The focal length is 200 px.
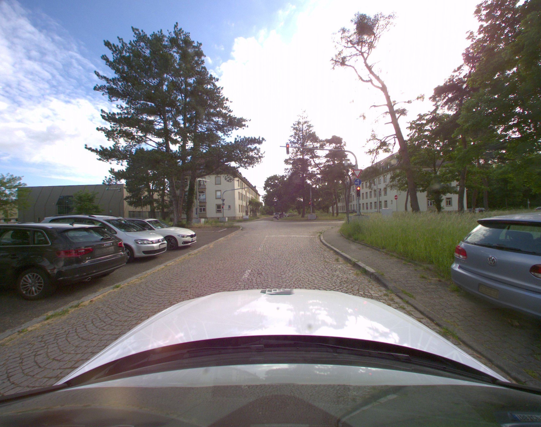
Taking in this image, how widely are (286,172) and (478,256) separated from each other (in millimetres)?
44592

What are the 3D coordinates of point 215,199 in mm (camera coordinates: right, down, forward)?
(-14725, -3096, 50612)

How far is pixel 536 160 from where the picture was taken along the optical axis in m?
13.9

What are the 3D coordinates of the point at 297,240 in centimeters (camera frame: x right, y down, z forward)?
(131, 156, 1145)

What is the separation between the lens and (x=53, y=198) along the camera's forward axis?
51760mm

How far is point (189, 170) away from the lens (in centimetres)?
1800

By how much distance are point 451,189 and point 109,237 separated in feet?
103

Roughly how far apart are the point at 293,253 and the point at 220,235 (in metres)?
8.96

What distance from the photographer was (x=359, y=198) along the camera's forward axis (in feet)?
240

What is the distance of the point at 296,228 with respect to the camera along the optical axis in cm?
1970

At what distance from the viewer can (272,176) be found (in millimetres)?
60899

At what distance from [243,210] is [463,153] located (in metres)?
51.7

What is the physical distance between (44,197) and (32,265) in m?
72.3

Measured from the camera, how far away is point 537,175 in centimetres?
1504

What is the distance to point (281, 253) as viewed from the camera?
7.78m

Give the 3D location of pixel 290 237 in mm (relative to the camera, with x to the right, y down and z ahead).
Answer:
(1004, 1578, 12738)

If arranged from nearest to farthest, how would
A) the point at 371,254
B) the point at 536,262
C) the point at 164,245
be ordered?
the point at 536,262 → the point at 371,254 → the point at 164,245

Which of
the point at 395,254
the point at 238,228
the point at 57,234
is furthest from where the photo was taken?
the point at 238,228

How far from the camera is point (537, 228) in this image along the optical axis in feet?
8.01

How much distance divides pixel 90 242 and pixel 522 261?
7.22 meters

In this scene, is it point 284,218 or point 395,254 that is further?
point 284,218

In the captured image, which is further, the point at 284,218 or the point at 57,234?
the point at 284,218

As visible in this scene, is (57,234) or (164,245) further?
(164,245)
